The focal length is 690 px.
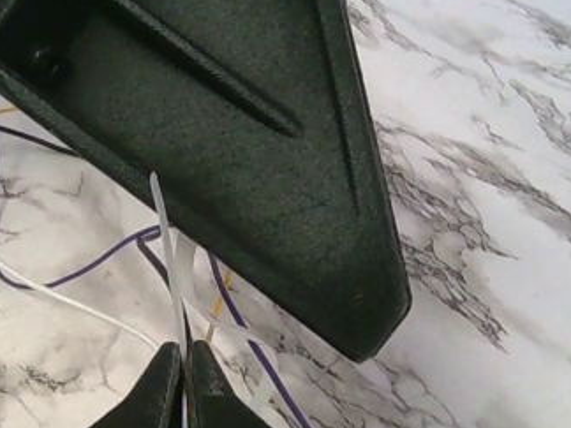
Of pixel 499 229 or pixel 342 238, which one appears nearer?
pixel 342 238

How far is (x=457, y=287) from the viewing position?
1.026 feet

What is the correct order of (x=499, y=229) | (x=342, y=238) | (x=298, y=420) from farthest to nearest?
(x=499, y=229) > (x=298, y=420) > (x=342, y=238)

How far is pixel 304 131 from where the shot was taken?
11.2cm

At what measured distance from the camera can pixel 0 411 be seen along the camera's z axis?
0.728ft

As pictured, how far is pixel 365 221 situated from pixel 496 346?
20.5cm

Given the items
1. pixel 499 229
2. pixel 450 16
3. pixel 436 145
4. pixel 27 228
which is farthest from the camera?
pixel 450 16

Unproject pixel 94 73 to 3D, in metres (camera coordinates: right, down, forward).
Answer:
(-0.033, -0.025, 0.120)

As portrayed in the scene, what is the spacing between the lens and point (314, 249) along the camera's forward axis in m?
0.109

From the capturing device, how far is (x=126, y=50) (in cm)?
12.0

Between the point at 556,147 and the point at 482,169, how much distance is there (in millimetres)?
58

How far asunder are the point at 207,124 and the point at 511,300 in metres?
0.234

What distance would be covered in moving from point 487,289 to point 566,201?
0.090 m

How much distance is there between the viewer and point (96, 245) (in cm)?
28.6

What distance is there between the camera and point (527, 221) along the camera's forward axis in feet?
1.170

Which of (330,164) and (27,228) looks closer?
(330,164)

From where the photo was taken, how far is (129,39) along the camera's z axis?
0.120m

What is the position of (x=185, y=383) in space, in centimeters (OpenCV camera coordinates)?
(-1.7, 3.0, 11.8)

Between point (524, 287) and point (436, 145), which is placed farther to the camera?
point (436, 145)

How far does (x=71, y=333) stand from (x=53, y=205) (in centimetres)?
7.2

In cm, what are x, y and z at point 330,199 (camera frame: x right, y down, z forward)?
(0.7, -0.2, 11.0)

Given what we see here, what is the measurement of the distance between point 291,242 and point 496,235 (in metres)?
0.255

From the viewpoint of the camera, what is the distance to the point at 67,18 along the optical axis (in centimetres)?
11.8
